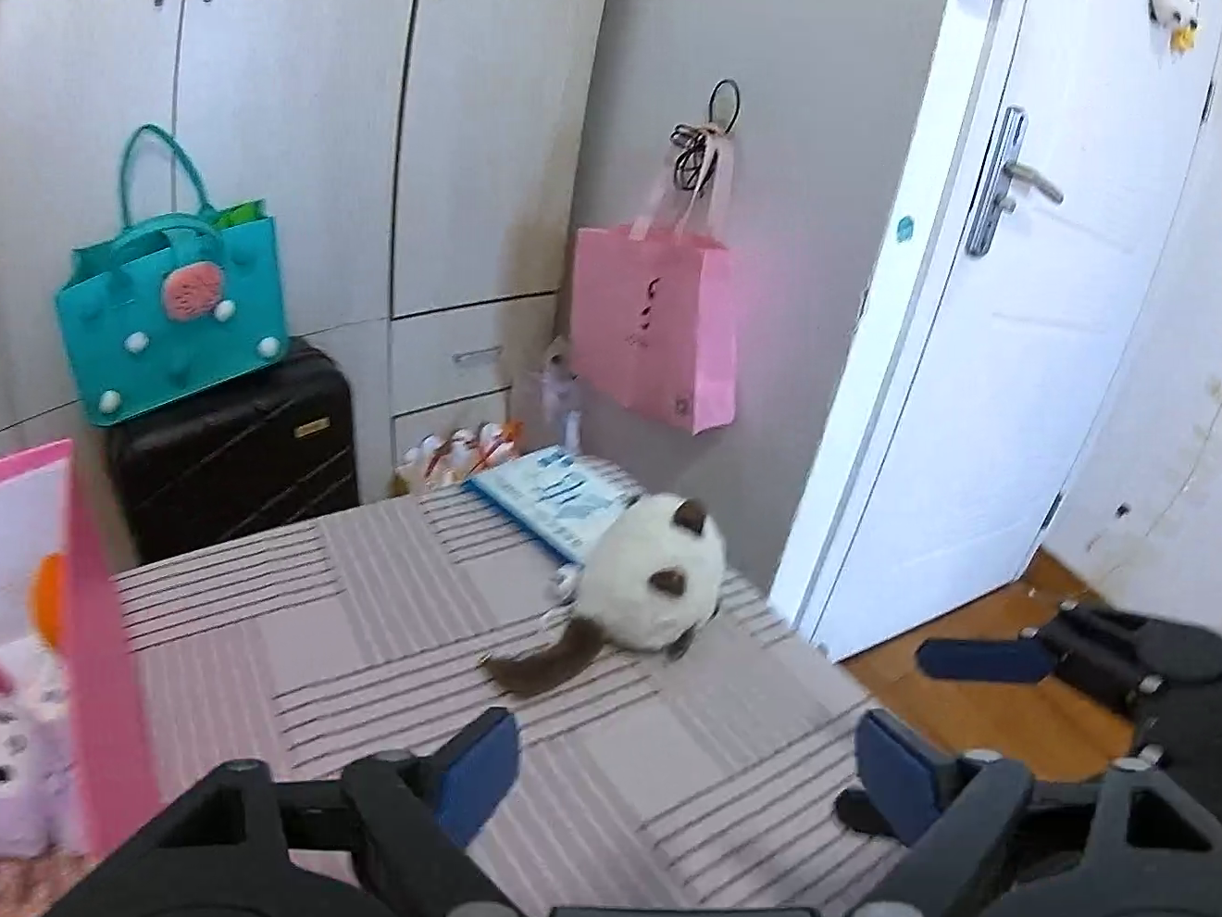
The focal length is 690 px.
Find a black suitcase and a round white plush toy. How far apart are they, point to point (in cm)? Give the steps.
Black suitcase: pixel (242, 458), depth ~ 73.9 cm
Round white plush toy: pixel (654, 575), depth ~ 33.4 cm
Gap across the image ~ 55.9 cm
Depth gap = 73.9 - 33.4 = 40.5 cm
Straight-line distance = sqrt(gap across the image**2 + depth gap**2) = sqrt(55.9**2 + 40.5**2) = 69.0 cm
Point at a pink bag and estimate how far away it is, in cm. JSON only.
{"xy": [654, 320], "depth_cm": 95.4}
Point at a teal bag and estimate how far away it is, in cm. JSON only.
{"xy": [169, 307], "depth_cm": 58.8}
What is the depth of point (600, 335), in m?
1.036
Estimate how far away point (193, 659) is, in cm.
28.9
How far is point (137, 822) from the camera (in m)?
0.168
